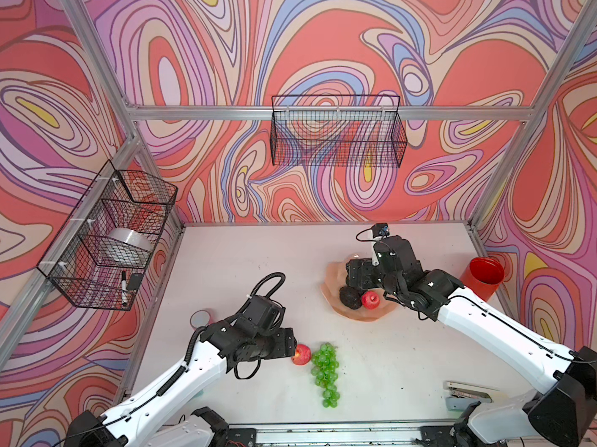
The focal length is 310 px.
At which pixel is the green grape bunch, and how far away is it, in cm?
(324, 360), 82.2 cm
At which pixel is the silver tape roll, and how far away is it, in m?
(124, 247), 0.712 m
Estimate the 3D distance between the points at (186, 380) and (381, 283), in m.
0.408
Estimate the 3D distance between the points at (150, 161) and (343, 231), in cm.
72.0
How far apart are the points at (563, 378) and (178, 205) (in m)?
1.213
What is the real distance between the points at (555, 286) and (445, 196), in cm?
49.2
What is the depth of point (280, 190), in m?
1.166
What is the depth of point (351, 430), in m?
0.791
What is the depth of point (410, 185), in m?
1.161
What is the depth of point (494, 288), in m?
0.931
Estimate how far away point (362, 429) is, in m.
0.784
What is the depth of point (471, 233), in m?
1.248
